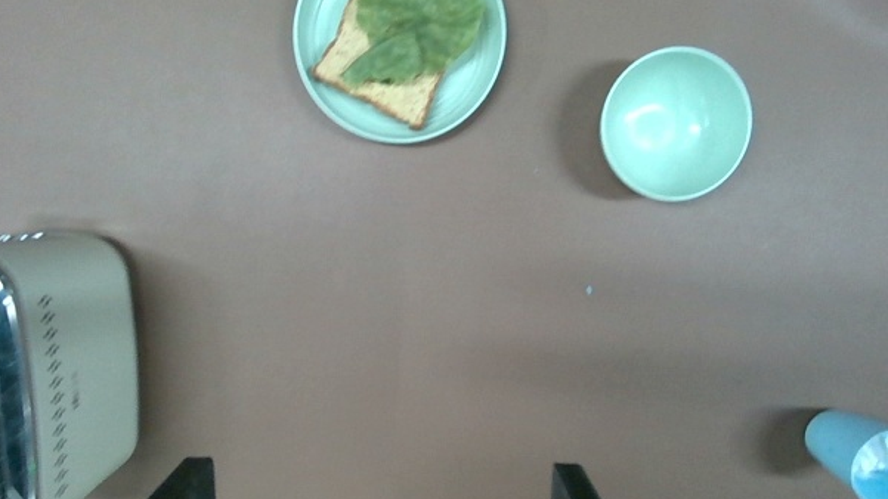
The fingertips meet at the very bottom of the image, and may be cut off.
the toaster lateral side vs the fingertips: left
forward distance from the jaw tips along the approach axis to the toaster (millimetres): 274
